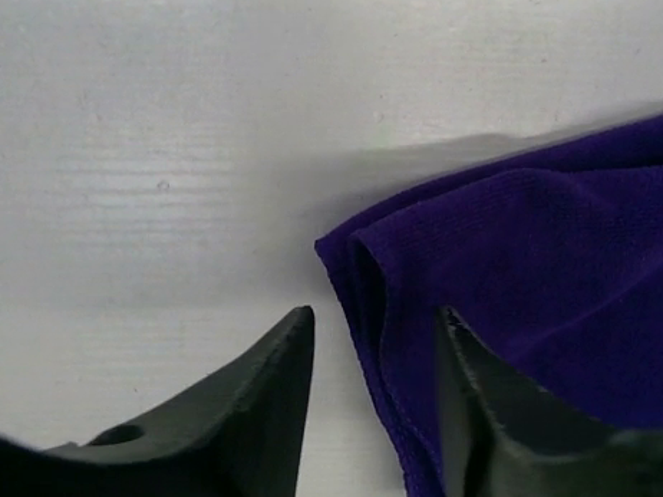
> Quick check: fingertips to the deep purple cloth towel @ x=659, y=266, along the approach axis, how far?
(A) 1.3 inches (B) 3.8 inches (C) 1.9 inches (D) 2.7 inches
(A) 1.3 inches
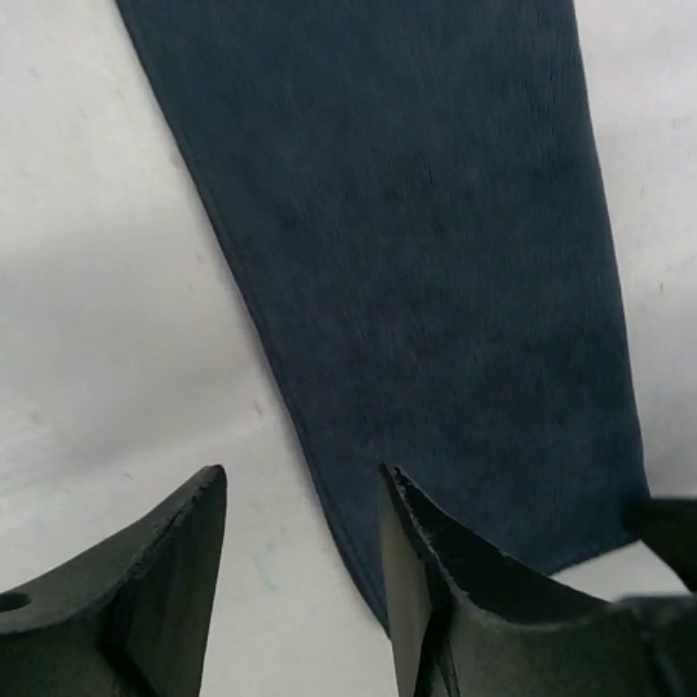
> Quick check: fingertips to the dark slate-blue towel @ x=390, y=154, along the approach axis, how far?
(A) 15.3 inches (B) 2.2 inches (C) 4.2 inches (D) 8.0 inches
(C) 4.2 inches
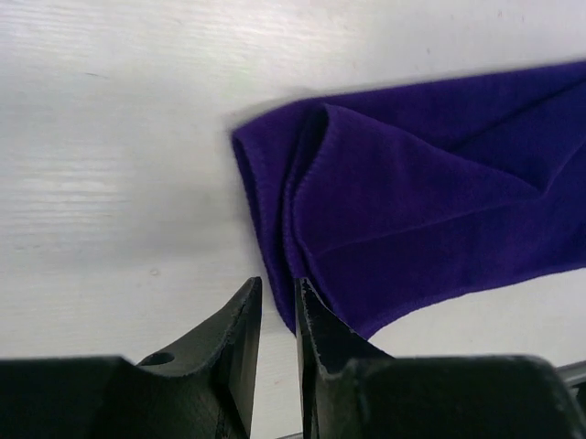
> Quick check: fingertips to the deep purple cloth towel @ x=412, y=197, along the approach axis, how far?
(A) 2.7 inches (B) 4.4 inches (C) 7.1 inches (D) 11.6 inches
(A) 2.7 inches
